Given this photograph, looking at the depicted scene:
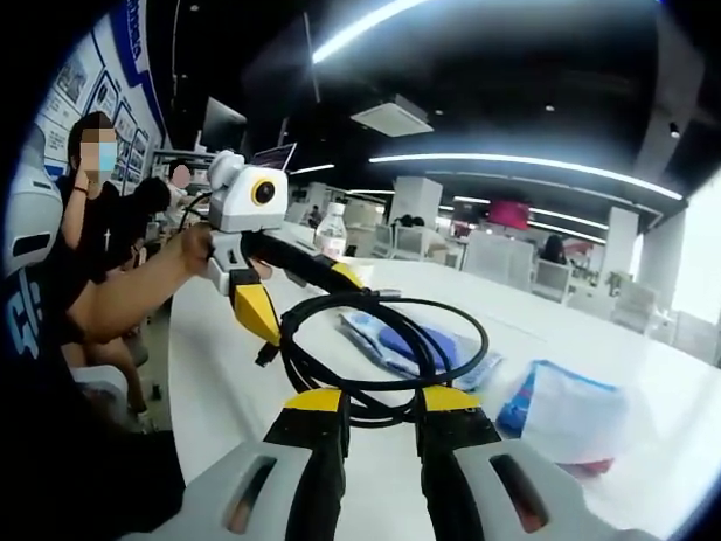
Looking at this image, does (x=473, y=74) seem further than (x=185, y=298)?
Yes

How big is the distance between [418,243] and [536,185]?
11.175ft

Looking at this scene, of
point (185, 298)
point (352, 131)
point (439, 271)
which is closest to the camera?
point (185, 298)

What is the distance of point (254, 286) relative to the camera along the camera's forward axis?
0.173 m

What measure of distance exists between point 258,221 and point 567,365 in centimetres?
50.7

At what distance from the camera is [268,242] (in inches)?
9.88

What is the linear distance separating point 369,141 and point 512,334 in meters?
5.045

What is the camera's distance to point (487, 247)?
145.9 cm

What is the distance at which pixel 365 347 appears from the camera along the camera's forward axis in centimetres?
31.1

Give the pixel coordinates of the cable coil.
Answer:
(379,342)

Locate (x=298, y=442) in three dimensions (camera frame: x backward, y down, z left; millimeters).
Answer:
(-63, 54, 21)

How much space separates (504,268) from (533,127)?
8.338ft

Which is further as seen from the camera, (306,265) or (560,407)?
(306,265)

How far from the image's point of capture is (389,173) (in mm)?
5440

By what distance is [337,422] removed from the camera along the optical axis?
76 millimetres

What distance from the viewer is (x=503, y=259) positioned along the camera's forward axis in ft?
4.661

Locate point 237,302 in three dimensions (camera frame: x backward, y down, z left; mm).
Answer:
(-165, 22, 90)

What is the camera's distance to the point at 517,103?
2006 mm
